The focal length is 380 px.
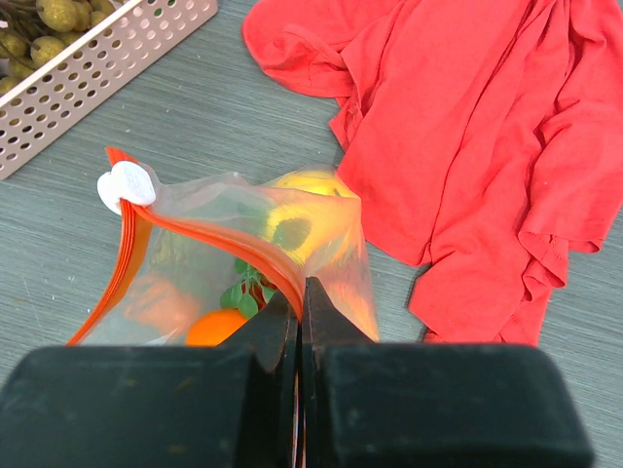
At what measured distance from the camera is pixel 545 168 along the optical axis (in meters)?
0.347

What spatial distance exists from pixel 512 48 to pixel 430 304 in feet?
0.808

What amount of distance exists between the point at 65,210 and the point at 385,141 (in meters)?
0.302

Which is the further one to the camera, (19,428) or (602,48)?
(602,48)

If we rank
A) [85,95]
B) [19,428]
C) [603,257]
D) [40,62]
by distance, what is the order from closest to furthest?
[19,428] → [40,62] → [85,95] → [603,257]

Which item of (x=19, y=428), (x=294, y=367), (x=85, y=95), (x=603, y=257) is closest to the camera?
(x=19, y=428)

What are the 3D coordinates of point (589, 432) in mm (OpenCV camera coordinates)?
(263, 180, 352)

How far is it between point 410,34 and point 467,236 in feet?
0.625

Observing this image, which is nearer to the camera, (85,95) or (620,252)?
(85,95)

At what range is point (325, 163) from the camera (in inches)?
14.53

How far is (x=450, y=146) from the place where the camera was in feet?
1.176

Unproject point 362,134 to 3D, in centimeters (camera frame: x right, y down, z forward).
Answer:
(4.9, -9.1, 33.6)

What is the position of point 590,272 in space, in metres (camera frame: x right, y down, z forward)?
(0.276, 0.033, 0.368)

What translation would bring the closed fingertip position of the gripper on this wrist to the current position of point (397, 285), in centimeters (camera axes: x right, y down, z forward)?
(8.8, 2.6, 21.0)

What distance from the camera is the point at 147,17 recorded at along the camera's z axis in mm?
315

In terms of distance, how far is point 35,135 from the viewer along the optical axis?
1.110 feet

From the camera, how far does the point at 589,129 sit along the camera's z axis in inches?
13.63

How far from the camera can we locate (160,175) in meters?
0.361

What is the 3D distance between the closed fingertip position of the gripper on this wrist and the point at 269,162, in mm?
238

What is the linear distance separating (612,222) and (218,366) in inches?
18.16

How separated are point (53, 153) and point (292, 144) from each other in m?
0.227

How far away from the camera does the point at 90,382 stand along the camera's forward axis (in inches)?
1.29

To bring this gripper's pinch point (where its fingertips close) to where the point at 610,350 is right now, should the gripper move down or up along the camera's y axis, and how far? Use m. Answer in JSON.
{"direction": "down", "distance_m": 0.089}

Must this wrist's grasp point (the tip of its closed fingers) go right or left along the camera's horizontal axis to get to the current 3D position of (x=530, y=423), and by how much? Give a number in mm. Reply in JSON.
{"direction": "right", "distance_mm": 20}

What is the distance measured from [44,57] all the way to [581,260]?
0.510 m

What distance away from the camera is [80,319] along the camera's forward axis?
34.3 centimetres

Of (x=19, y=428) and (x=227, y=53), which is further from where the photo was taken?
(x=227, y=53)
